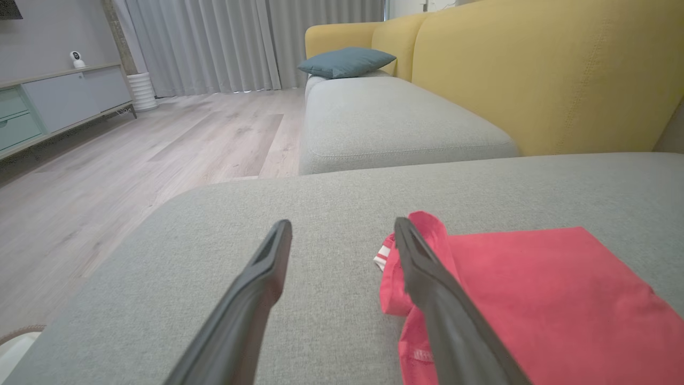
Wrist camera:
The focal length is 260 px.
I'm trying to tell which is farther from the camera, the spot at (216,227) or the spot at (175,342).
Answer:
spot at (216,227)
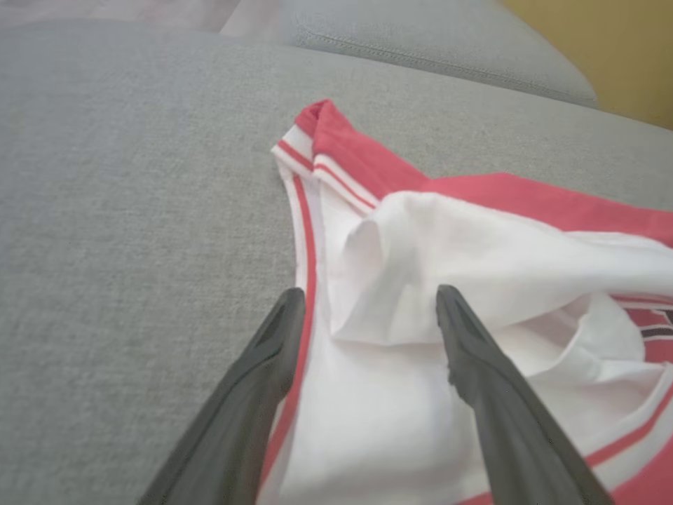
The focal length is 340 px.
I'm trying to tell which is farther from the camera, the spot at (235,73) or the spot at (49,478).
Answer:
spot at (235,73)
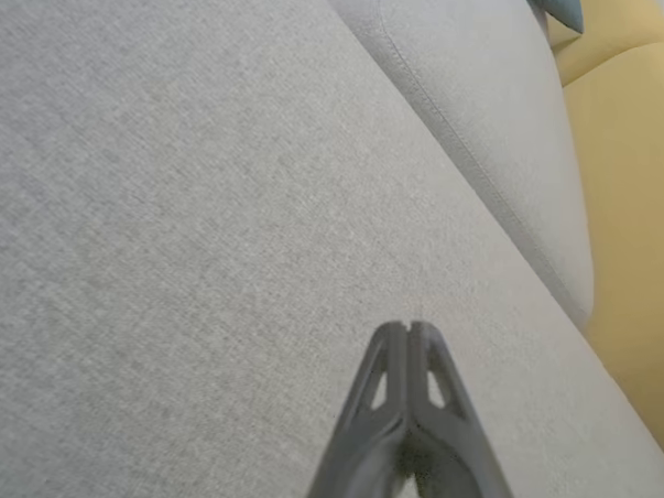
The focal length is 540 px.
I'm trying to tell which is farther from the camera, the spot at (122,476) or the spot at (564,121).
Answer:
spot at (564,121)
